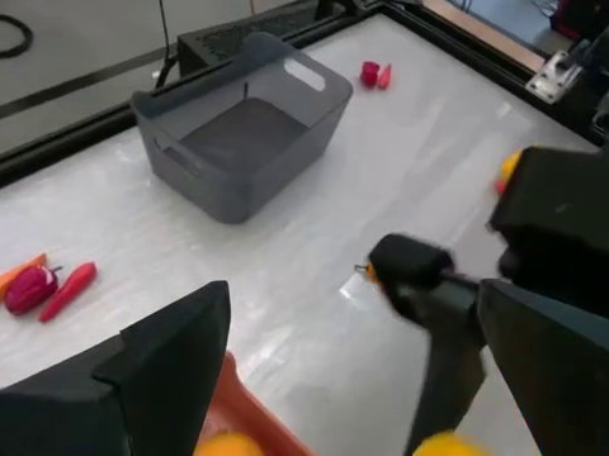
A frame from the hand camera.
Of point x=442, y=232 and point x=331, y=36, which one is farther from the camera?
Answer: Point x=331, y=36.
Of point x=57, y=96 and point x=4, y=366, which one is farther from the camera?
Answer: Point x=57, y=96.
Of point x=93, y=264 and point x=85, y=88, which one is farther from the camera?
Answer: Point x=85, y=88.
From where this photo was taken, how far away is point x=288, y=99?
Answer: Approx. 49.5 centimeters.
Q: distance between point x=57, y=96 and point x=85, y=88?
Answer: Approx. 11.7 centimeters.
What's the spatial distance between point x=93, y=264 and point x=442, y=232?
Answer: Approx. 34.2 centimeters.
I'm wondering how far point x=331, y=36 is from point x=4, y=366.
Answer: Approx. 59.0 centimeters.
